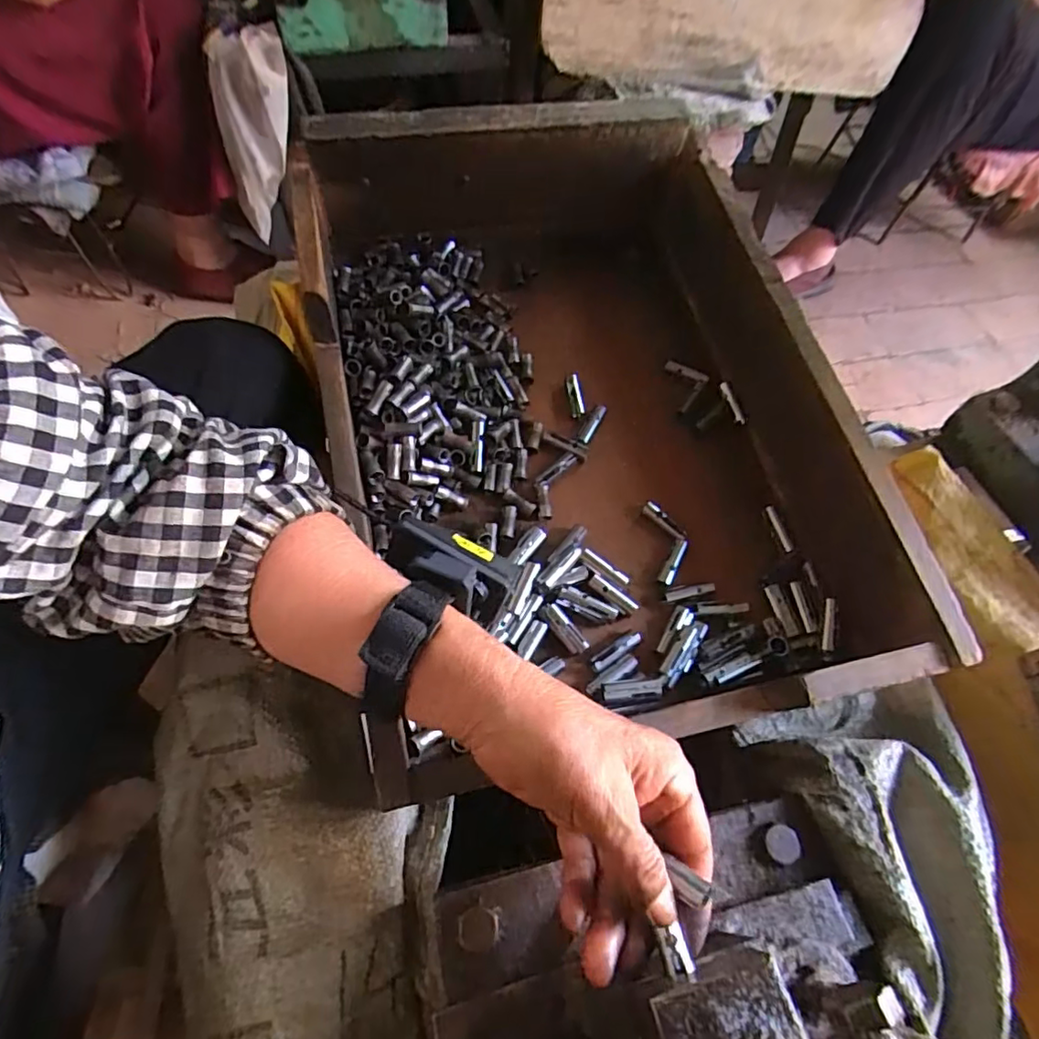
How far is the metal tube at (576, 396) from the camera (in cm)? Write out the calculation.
Endpoints: (569, 374), (580, 418)
True size: about 3.7 cm
Size in the image = sqrt((580 - 569)^2 + (418 - 374)^2) = 45 px
Focal length: about 590 px
Distance = focal length * true size / size in the image = 590 * 3.7 / 45 = 48.5 cm
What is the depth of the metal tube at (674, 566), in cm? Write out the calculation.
Endpoints: (684, 539), (662, 586)
True size: about 3.7 cm
Size in the image = sqrt((684 - 662)^2 + (586 - 539)^2) = 52 px
Distance = focal length * true size / size in the image = 590 * 3.7 / 52 = 42.0 cm
